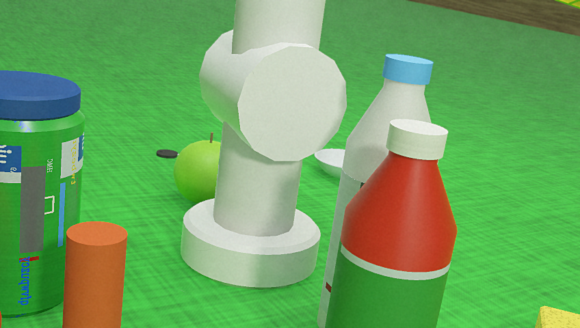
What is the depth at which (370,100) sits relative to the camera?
1286 mm

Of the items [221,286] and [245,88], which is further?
[221,286]

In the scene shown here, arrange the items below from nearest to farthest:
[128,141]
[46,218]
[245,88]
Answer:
[46,218] → [245,88] → [128,141]

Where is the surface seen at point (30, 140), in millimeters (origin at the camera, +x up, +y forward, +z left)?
(14, 409, 152)

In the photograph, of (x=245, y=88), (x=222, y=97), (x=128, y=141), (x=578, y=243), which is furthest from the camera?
(x=128, y=141)

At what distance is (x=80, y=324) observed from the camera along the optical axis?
37.4cm

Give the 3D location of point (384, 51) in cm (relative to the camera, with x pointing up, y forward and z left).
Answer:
(32.0, 198.9, -26.9)

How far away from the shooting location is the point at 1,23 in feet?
5.071

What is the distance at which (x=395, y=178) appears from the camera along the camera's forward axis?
1.170 feet

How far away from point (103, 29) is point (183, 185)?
3.708 feet

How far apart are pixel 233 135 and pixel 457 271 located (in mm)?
238

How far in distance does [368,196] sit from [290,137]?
0.489ft

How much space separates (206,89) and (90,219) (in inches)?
6.48

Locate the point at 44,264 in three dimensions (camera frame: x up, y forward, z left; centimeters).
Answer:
(-6.4, 44.1, 15.4)

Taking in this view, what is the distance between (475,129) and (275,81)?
756mm

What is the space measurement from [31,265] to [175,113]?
0.583m

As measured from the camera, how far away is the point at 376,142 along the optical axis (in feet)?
1.420

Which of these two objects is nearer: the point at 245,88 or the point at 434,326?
the point at 434,326

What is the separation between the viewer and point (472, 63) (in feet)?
6.591

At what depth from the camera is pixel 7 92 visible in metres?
0.408

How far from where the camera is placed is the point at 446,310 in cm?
53.7

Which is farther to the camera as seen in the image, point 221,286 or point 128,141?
point 128,141

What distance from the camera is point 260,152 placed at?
496mm
